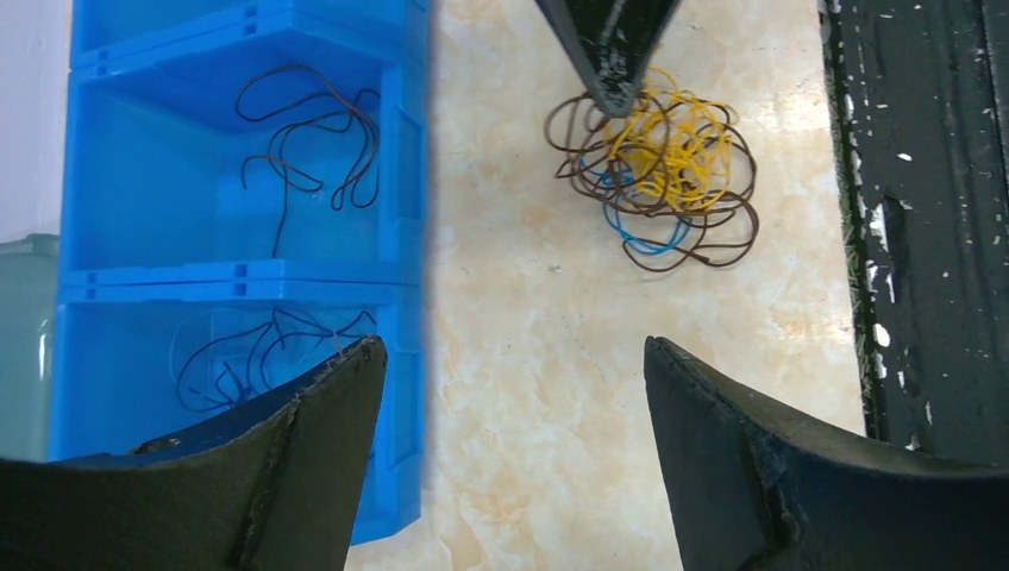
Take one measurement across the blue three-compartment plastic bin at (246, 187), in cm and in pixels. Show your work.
Physical size ≈ 24.9 cm
Edges: (60, 267), (421, 272)
Apparent size = √((421 - 60)² + (272 - 267)²) = 361 px
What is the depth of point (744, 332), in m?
0.294
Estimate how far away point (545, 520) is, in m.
0.330
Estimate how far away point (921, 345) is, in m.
0.262
